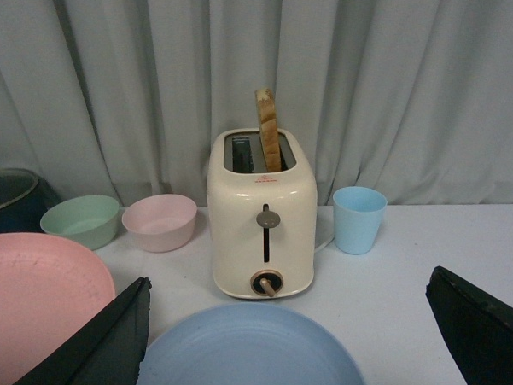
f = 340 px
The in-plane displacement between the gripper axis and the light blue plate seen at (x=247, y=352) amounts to 8 mm left and 250 mm down.
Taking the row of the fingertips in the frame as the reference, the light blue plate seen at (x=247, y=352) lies below it.
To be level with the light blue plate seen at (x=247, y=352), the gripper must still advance 157 mm.
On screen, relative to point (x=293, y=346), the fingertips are higher.
